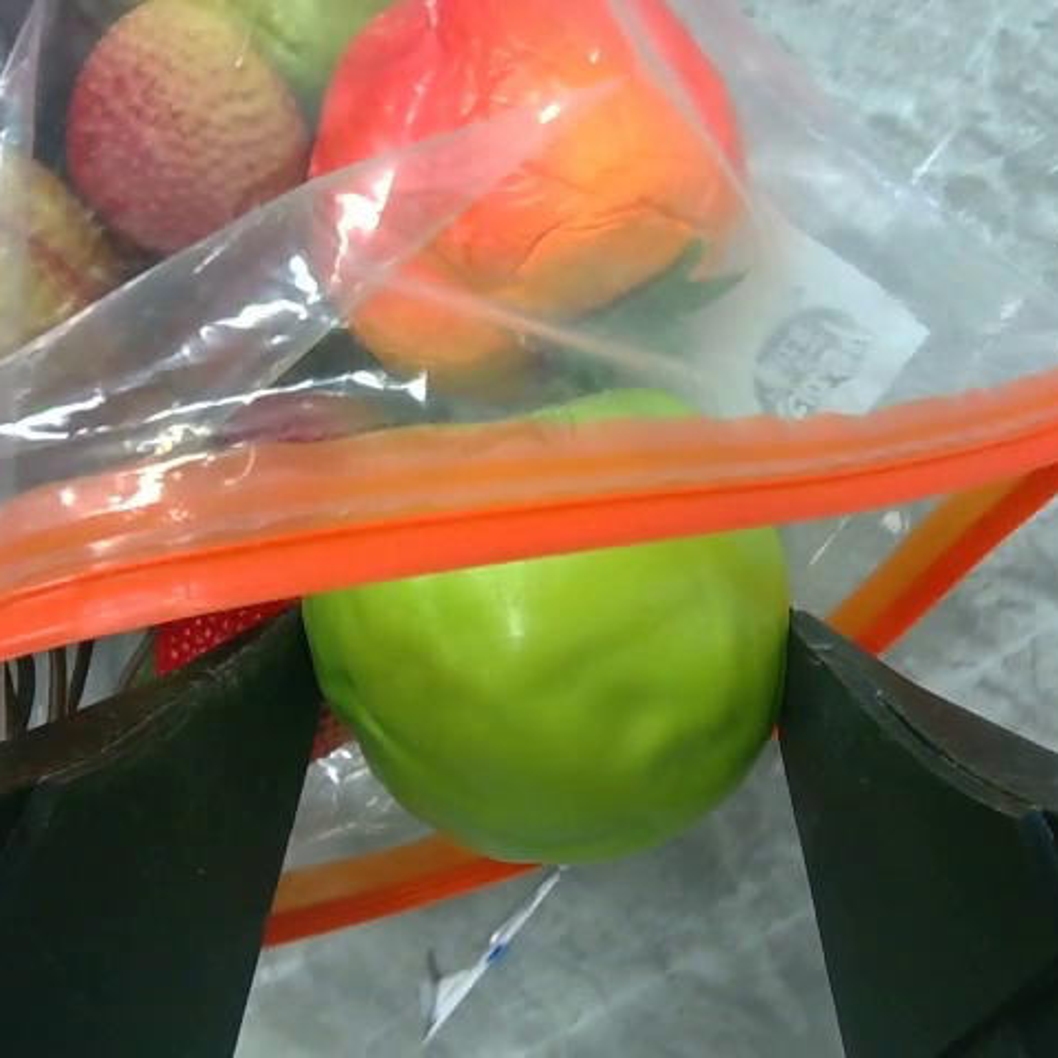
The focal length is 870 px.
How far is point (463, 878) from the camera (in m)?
0.17
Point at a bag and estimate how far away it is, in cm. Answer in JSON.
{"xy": [430, 232], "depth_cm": 16.4}
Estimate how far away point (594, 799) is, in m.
0.12
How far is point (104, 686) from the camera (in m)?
0.19
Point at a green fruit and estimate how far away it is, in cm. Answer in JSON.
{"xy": [563, 706], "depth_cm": 11.4}
